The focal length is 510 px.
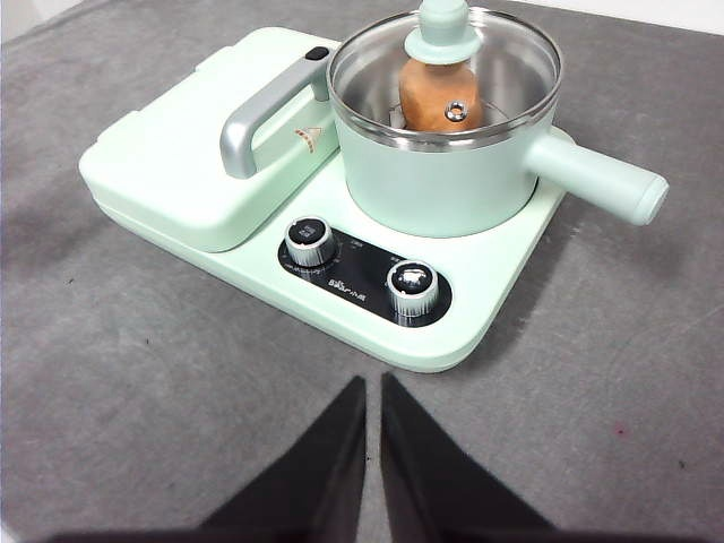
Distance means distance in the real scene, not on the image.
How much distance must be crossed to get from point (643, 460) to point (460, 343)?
5.27 inches

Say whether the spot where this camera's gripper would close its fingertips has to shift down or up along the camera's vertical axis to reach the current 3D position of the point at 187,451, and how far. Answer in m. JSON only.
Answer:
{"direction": "down", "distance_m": 0.094}

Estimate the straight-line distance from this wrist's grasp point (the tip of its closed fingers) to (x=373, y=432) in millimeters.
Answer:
232

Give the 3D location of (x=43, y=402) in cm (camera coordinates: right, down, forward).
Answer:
(-24.4, 9.9, 38.1)

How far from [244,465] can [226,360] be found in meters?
0.084

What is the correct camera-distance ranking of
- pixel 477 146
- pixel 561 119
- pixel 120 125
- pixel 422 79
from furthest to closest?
pixel 561 119, pixel 120 125, pixel 422 79, pixel 477 146

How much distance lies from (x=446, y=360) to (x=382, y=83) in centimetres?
21.6

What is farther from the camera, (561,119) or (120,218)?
(561,119)

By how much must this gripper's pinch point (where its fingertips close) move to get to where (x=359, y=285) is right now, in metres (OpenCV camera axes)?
(-0.009, -0.019, 0.229)

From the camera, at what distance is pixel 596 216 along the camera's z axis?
44.8cm

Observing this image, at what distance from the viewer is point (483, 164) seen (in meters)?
0.323

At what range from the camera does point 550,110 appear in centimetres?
32.9

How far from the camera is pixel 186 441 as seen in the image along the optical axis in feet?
1.154

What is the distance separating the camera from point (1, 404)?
1.254 feet

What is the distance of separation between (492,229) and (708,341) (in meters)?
0.171

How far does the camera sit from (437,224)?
363 mm

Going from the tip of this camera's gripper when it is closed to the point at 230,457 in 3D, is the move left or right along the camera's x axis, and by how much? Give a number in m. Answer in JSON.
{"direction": "left", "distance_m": 0.095}

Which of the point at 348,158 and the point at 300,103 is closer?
the point at 348,158

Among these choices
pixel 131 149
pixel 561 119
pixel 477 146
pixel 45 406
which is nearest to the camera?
pixel 477 146

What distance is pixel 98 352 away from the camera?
404 millimetres

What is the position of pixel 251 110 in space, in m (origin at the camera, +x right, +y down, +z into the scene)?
(-0.087, -0.116, 0.372)

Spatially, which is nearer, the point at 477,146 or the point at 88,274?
the point at 477,146

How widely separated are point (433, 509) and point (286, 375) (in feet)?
1.045

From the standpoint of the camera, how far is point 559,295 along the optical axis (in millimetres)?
400

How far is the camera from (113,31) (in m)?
0.764

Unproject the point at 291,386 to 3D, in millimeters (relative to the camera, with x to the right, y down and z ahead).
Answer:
(-58, 85, 371)

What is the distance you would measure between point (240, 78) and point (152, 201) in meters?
0.162
